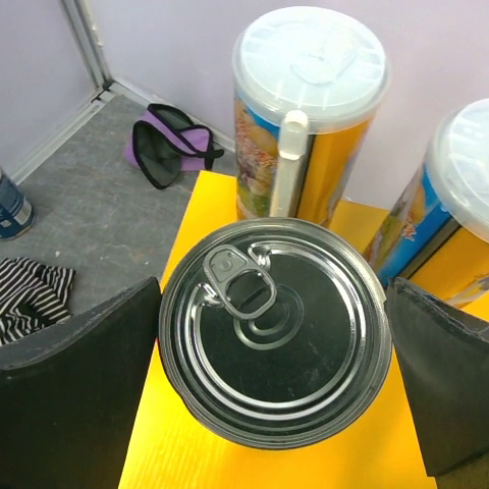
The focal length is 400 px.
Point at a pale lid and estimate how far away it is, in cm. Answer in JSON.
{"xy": [312, 60], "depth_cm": 15.9}
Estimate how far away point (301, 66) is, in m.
0.16
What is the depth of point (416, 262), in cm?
17.8
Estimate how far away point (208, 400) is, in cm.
13.4
